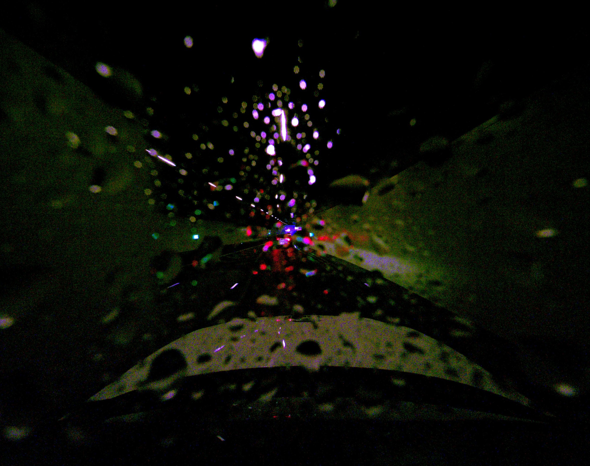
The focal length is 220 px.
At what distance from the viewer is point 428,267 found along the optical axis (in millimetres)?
4679

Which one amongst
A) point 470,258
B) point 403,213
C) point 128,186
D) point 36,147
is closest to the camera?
point 36,147

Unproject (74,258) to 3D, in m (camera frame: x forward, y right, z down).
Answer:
(2.08, -2.12, 0.25)

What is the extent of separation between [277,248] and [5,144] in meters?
20.6

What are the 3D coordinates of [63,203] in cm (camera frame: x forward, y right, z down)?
(201, -215, -25)

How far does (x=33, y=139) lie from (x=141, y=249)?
149 cm

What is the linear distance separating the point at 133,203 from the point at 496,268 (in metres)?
4.94

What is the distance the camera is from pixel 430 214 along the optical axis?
180 inches

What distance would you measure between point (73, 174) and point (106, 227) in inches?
23.2

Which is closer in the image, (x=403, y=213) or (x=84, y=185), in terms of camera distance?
(x=84, y=185)

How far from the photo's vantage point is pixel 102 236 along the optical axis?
2.35m

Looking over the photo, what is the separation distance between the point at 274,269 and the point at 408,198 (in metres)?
5.97

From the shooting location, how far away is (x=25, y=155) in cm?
175

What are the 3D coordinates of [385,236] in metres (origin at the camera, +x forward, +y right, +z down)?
(6.81, 2.67, 0.14)

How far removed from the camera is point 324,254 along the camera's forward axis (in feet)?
50.4

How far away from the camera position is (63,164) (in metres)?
2.02

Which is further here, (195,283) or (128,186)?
(195,283)

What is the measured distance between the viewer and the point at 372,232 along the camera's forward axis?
7.97m

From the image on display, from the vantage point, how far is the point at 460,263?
3729 mm

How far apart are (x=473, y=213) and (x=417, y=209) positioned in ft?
5.28

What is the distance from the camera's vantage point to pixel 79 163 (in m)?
2.18

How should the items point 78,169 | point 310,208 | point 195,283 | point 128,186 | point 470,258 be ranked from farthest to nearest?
point 310,208 > point 195,283 > point 470,258 > point 128,186 > point 78,169

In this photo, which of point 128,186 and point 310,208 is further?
point 310,208
